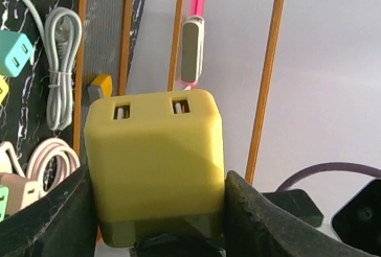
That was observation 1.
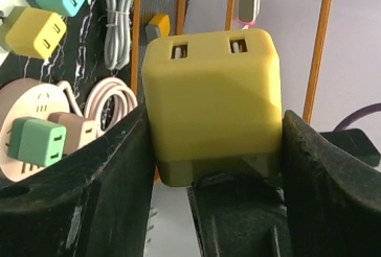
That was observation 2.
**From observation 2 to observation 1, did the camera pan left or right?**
right

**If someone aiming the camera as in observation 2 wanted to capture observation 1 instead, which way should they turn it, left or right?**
right

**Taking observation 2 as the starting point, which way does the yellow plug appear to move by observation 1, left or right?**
left

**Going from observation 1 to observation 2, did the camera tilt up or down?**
down

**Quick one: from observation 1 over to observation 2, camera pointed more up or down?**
down

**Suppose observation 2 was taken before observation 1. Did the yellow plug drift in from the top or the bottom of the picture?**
the top

